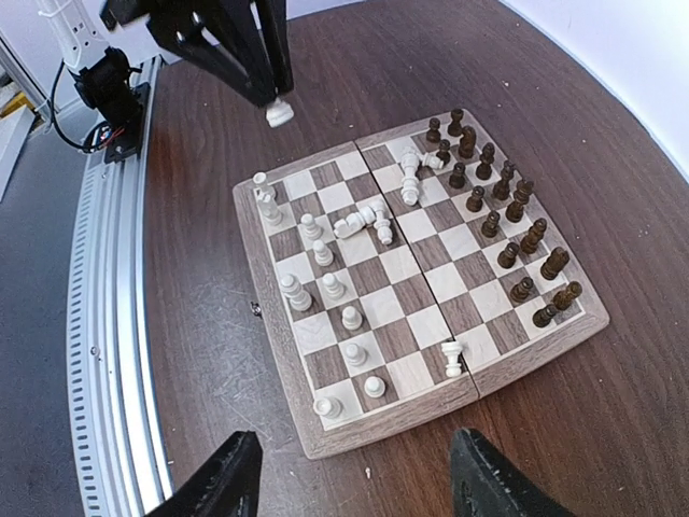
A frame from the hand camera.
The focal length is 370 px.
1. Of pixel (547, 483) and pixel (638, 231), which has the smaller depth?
Of pixel (547, 483) and pixel (638, 231), the shallower in depth is pixel (547, 483).
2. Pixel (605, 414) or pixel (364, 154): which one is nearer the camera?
Measured from the camera, the closer of pixel (605, 414) and pixel (364, 154) is pixel (605, 414).
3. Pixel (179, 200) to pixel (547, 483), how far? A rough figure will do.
The actual distance between pixel (179, 200) and pixel (547, 483) is close to 494 mm.
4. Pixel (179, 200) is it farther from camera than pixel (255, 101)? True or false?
True.
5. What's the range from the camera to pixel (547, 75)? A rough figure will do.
From the viewpoint of this photo, pixel (547, 75) is 456 mm away.
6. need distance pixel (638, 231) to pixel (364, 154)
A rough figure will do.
Measured in 3D, the distance from pixel (638, 231) to pixel (364, 154) is 328 mm.
